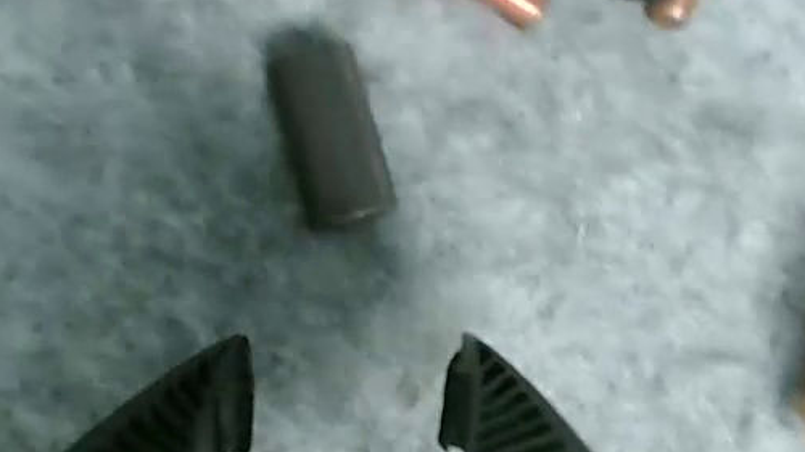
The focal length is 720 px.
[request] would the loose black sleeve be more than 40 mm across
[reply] nope
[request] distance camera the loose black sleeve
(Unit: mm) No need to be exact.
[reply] 135 mm
